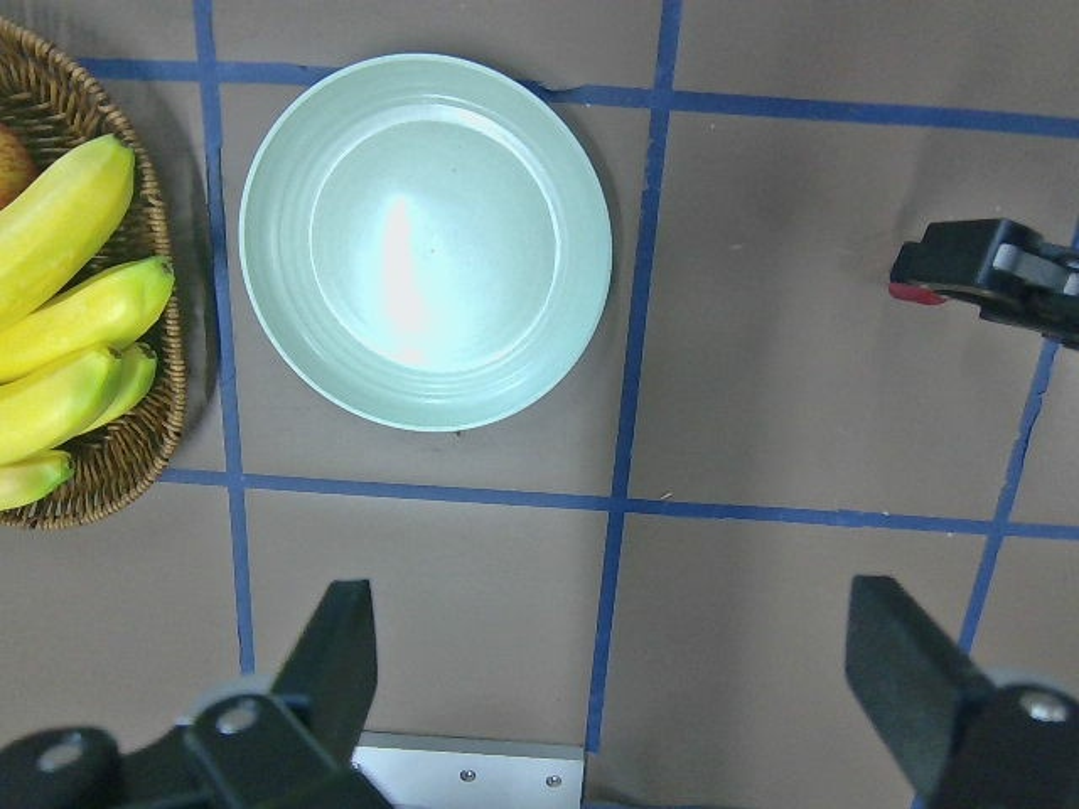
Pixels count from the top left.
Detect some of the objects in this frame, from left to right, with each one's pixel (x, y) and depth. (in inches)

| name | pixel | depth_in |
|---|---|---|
| brown round fruit | [17, 167] | 15.2 |
| yellow banana | [27, 481] | 16.7 |
| yellow banana | [48, 407] | 15.2 |
| brown wicker basket | [49, 100] | 16.0 |
| yellow banana | [69, 211] | 14.4 |
| yellow banana | [118, 304] | 15.2 |
| yellow banana | [139, 361] | 16.2 |
| light green plate | [425, 243] | 17.0 |
| black plastic part | [955, 260] | 12.6 |

